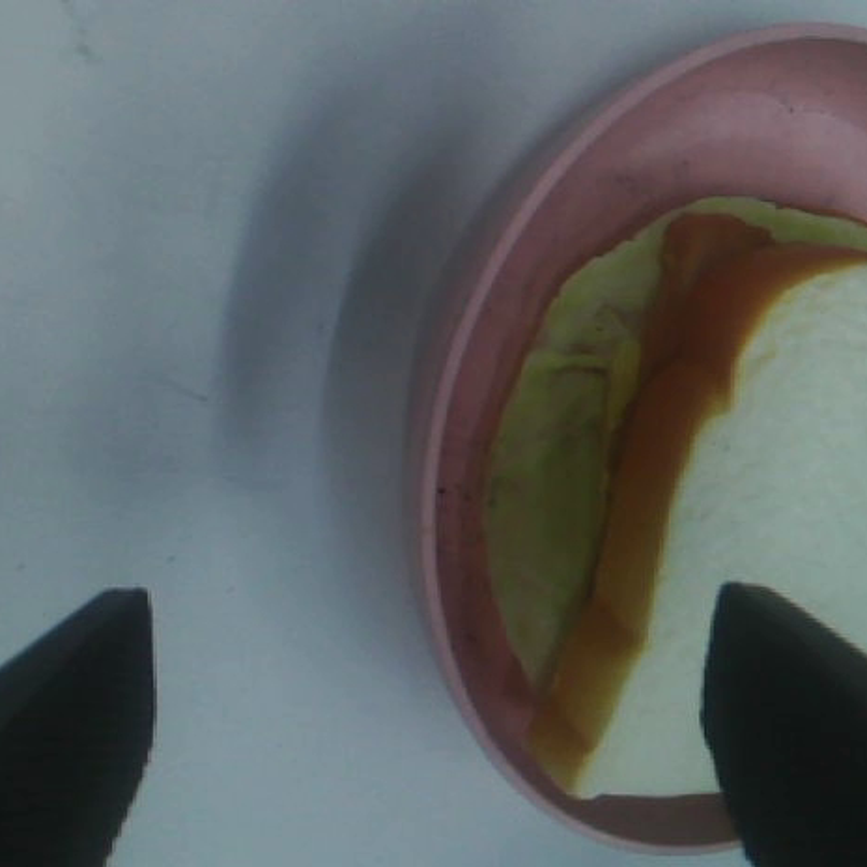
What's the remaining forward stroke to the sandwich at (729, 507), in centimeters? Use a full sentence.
Counting only the direction the gripper points, the sandwich at (729, 507) is ahead of the jaw tips by 8.3 cm.

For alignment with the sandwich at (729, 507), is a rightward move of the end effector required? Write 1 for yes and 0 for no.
1

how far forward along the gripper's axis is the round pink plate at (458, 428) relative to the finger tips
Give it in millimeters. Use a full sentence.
Looking down the gripper's axis, the fingertips are behind the round pink plate at (458, 428) by 107 mm.

